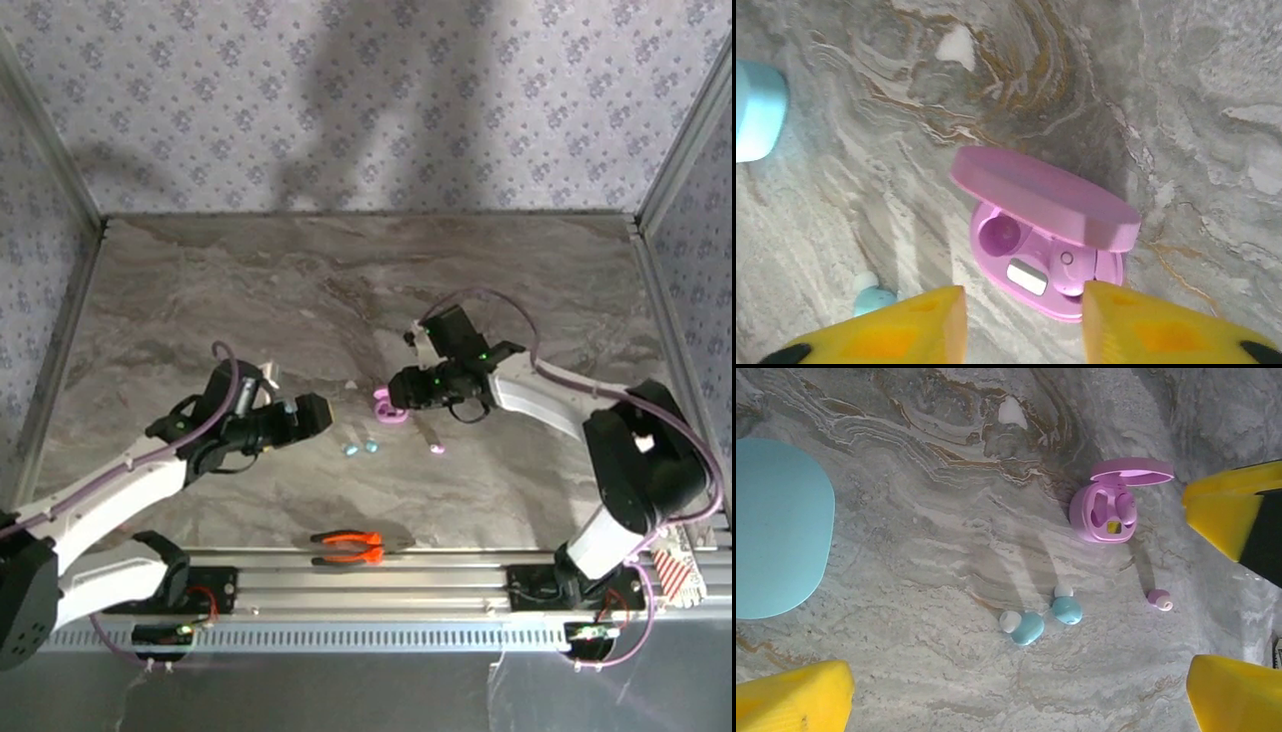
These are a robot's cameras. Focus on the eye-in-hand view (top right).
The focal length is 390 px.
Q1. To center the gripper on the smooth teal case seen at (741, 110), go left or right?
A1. left

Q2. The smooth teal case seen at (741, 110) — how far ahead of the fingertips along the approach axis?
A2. ~12.4 cm

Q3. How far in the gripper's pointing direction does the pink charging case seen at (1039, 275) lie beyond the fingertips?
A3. ~3.5 cm

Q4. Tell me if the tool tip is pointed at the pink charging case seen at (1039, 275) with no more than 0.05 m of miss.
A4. yes

